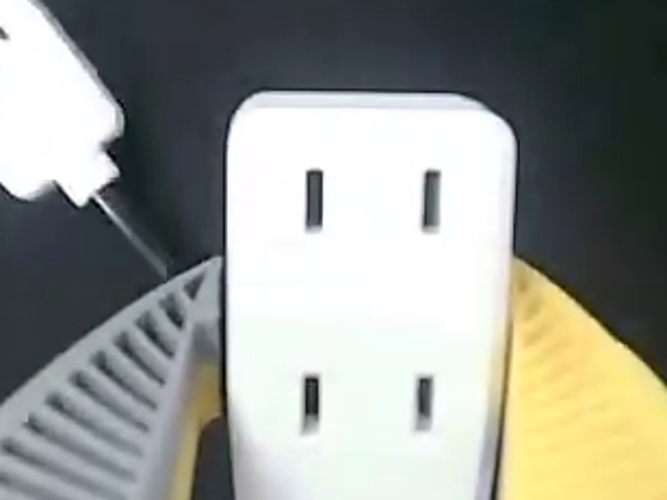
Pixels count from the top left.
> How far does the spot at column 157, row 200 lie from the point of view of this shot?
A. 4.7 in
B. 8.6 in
B
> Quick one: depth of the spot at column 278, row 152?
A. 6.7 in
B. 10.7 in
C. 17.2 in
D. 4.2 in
D
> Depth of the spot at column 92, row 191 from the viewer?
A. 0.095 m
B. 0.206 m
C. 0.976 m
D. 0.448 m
B
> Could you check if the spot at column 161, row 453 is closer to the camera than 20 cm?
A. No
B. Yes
B
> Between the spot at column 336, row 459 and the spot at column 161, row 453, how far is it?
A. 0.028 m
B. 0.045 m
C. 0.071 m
A
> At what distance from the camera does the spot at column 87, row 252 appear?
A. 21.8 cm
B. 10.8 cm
A
